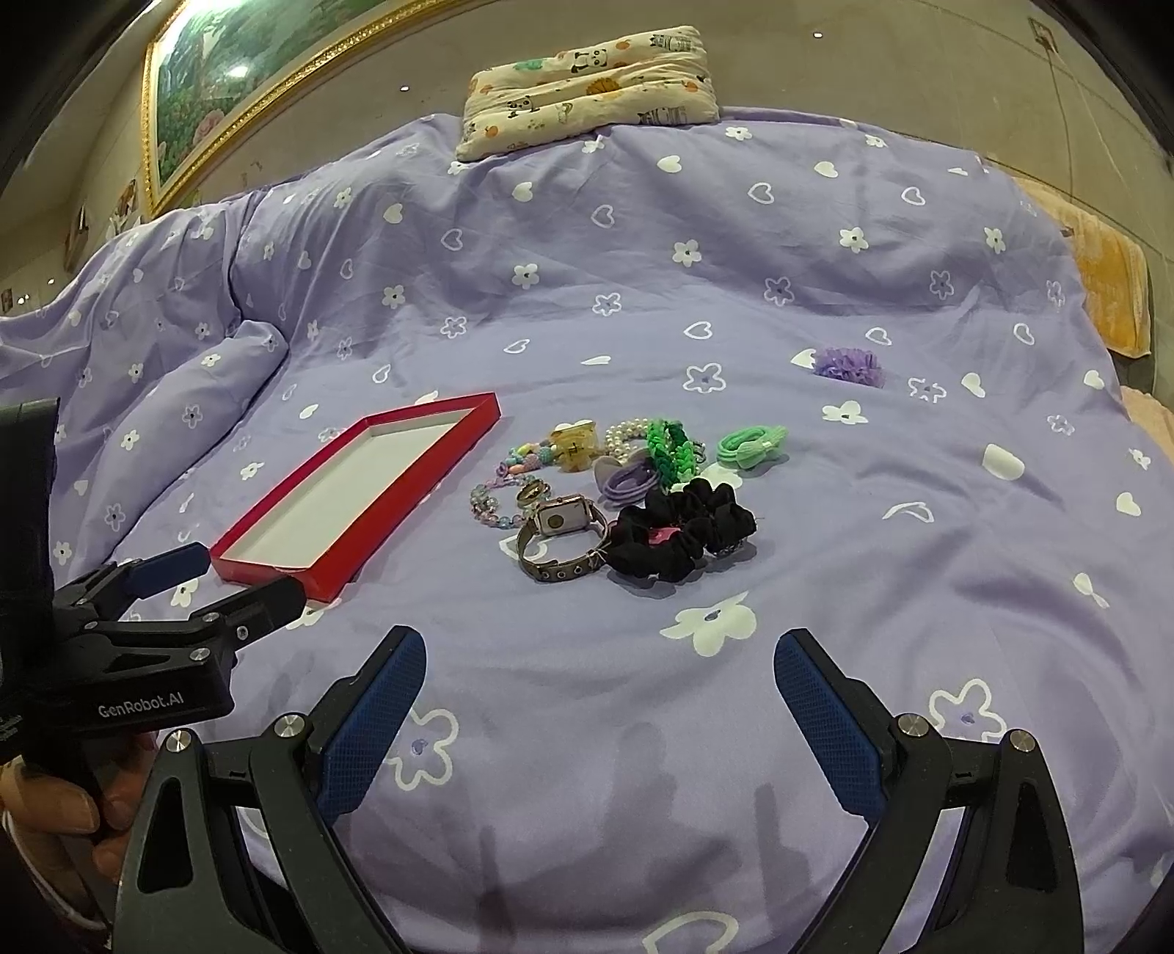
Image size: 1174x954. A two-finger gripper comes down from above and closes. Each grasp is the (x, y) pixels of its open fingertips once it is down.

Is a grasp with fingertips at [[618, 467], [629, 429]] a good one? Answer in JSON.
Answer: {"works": false, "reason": "misses"}

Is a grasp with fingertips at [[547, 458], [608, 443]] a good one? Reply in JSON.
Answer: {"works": true}

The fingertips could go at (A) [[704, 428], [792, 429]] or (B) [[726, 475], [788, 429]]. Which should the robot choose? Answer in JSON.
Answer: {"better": "B", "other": "misses"}

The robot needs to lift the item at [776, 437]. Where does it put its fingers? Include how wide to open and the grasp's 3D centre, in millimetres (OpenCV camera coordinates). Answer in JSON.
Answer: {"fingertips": [[705, 445], [799, 445]], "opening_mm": 72, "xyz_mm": [116, -43, 321]}

